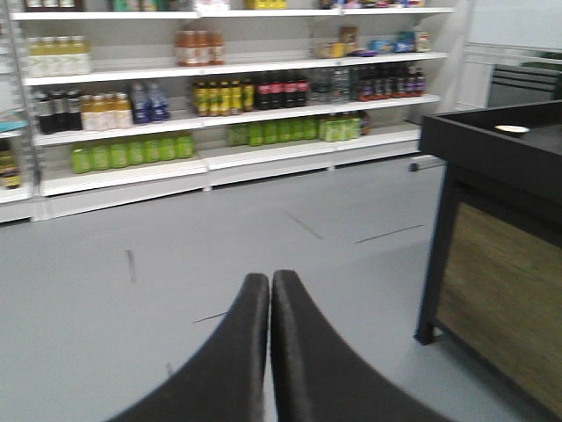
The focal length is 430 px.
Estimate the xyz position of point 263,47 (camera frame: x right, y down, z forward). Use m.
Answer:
(-0.040, -0.981, 2.932)

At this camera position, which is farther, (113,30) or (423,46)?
(423,46)

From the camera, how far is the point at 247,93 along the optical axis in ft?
9.085

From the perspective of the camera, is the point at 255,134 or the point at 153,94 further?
the point at 255,134

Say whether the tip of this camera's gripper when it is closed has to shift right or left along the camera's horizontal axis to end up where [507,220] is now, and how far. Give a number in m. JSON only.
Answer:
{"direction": "right", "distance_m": 0.586}

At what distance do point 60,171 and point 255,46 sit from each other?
1460mm

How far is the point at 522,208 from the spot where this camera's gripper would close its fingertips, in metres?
1.088

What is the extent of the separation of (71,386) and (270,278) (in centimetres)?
75.2

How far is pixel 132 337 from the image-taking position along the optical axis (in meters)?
1.481

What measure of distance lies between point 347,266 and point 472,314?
2.242 ft

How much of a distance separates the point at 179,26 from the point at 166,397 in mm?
2844

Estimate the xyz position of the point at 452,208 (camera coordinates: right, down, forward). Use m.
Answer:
(0.518, 0.045, 1.234)

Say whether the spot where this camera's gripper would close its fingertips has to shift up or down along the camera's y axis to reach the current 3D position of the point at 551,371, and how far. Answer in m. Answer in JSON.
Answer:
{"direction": "down", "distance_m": 0.390}

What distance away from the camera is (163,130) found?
2.514 m

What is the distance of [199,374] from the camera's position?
2.78 inches

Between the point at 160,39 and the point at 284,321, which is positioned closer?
the point at 284,321

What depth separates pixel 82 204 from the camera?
239.8cm

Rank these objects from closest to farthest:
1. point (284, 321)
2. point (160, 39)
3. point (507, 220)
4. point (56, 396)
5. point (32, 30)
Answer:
point (284, 321) < point (507, 220) < point (56, 396) < point (32, 30) < point (160, 39)

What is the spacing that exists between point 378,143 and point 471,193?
196.6 centimetres

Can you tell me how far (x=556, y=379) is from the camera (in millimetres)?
1017

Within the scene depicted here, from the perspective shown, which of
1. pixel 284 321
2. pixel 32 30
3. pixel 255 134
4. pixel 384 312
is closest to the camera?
pixel 284 321

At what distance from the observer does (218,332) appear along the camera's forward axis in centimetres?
8.5

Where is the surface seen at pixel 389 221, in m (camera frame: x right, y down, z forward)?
(0.624, 0.146, 2.263)

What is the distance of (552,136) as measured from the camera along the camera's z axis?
4.031 feet

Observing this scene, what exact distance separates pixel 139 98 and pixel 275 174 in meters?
0.958

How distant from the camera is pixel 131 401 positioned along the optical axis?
123.6 centimetres

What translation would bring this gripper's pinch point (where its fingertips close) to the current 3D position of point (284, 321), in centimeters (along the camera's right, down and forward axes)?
(0.3, -0.3, -3.0)
